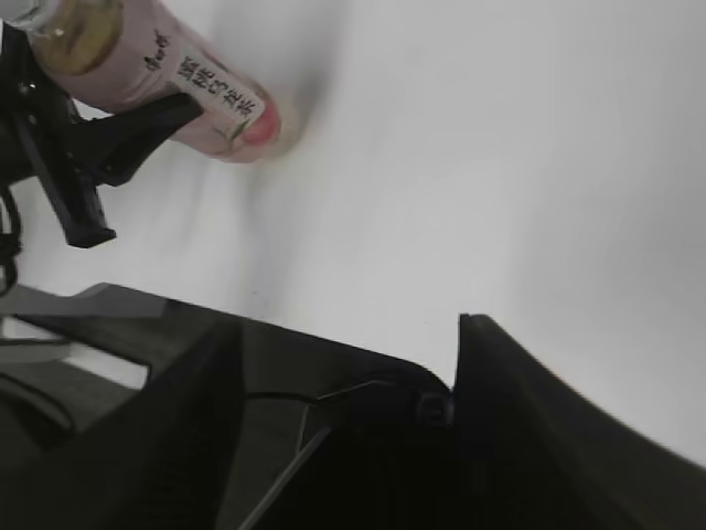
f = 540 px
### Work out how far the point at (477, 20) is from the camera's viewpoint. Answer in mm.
405

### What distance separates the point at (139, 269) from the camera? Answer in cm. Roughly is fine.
48

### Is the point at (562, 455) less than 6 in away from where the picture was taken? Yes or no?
yes

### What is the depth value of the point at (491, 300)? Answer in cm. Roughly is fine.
36

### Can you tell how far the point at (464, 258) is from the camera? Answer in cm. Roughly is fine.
37

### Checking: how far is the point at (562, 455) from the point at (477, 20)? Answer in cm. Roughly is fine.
39

